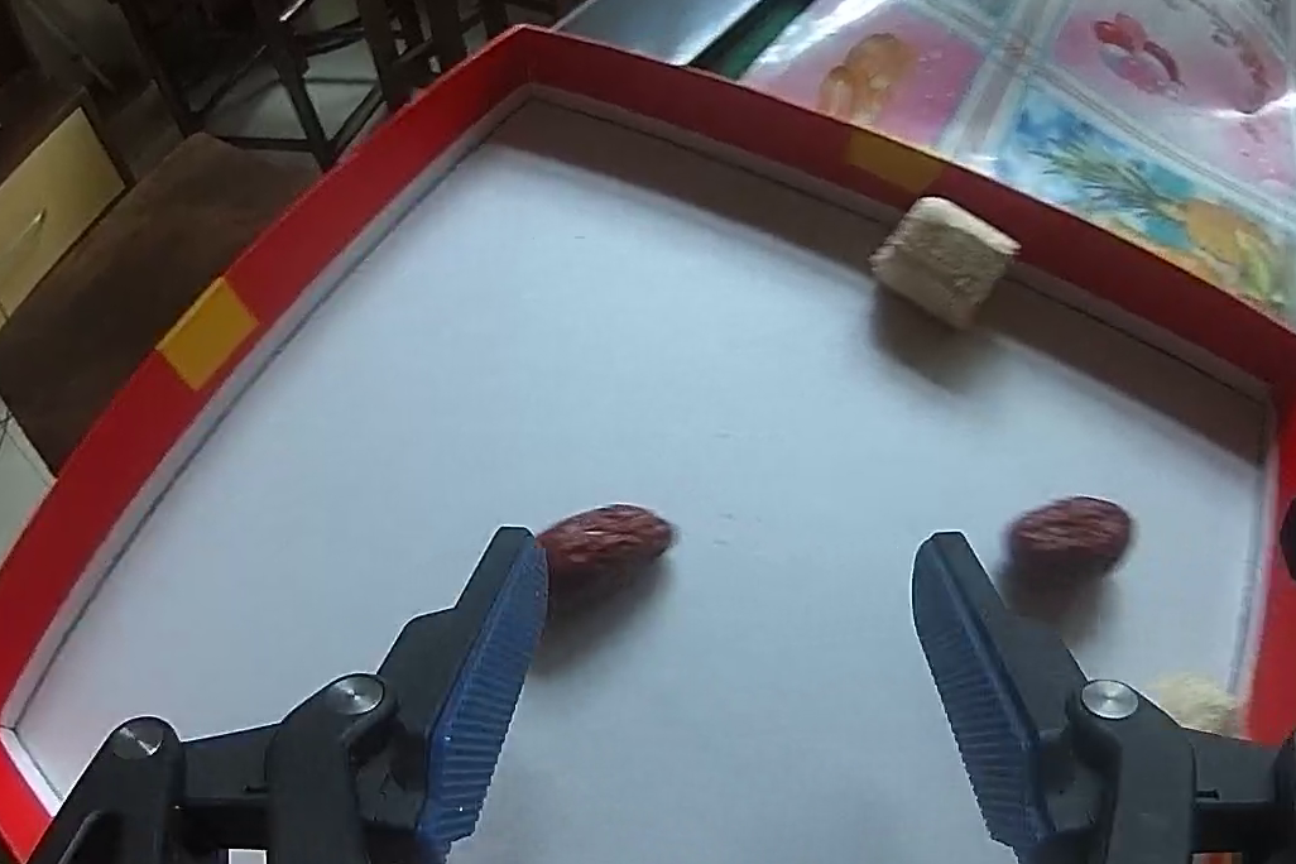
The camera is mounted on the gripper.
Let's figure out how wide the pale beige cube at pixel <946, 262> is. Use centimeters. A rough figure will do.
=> About 3 cm across.
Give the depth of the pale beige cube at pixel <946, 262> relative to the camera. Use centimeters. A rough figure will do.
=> I'd say 18 cm.
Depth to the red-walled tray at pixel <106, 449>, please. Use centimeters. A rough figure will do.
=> Looks like 14 cm.
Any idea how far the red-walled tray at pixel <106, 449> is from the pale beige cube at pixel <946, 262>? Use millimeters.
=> Straight line: 207 mm.
